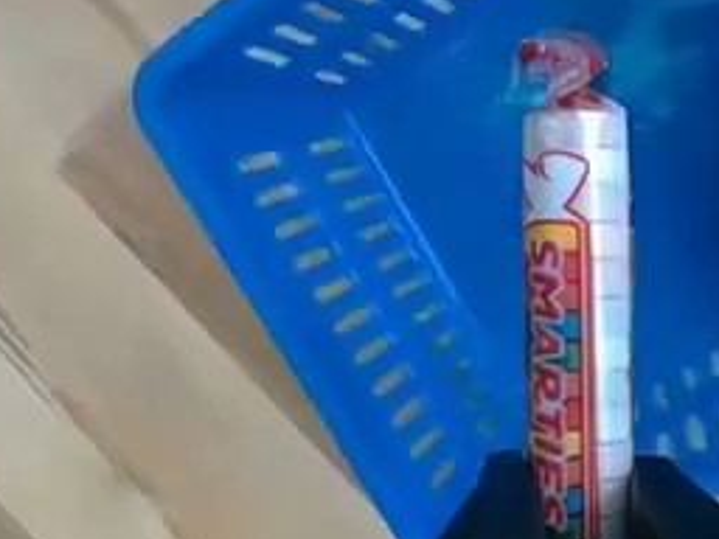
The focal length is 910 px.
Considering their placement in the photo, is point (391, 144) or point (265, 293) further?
point (391, 144)

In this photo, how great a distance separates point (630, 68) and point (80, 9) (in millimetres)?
134

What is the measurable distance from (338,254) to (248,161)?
25 millimetres

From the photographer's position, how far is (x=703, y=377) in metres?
0.182

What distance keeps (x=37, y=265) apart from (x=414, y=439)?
0.418 ft

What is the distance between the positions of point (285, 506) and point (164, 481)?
3.5 centimetres

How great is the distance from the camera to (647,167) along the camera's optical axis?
7.54 inches

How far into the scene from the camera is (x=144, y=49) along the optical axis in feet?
0.769

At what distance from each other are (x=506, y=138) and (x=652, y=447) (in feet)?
0.246

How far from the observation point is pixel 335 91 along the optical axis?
0.675ft

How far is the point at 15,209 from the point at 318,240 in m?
0.108

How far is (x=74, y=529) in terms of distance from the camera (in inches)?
10.62

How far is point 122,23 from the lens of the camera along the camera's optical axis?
0.773ft

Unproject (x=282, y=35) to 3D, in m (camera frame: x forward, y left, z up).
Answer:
(0.171, 0.013, 0.041)

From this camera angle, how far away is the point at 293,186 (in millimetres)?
188

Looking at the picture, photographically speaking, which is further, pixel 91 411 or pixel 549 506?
pixel 91 411

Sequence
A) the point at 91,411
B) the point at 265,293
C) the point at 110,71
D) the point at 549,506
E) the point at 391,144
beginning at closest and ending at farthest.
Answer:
the point at 549,506, the point at 265,293, the point at 391,144, the point at 110,71, the point at 91,411

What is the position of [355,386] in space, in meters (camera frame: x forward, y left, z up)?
(0.173, 0.000, -0.022)

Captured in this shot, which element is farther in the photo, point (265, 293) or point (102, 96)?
point (102, 96)

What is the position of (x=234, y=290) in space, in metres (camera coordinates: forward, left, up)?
(0.238, 0.030, -0.006)

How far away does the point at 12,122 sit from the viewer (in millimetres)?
252

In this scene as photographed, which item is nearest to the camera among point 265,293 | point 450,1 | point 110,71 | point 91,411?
point 265,293

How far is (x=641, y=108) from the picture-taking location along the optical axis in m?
0.190
